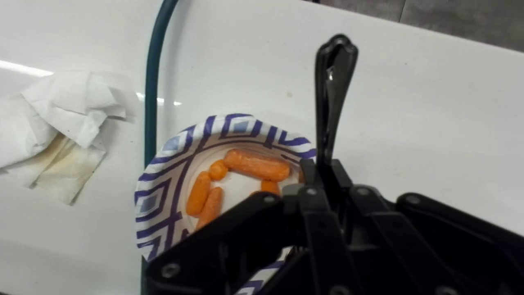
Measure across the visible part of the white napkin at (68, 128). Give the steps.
Physical size ≈ 8.1 cm
Edge pixels: (12, 95), (104, 149)
Apparent size = √((104 - 12)² + (149 - 95)²) = 107 px
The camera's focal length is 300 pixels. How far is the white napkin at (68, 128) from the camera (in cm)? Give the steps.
Distance = focal length × physical size / apparent size = 300 × 8.1 / 107 = 22.7 cm
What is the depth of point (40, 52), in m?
0.230
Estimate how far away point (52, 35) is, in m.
0.228
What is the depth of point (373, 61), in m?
0.226
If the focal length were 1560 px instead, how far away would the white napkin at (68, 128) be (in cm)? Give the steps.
Distance = focal length × physical size / apparent size = 1560 × 8.1 / 107 = 118.1 cm
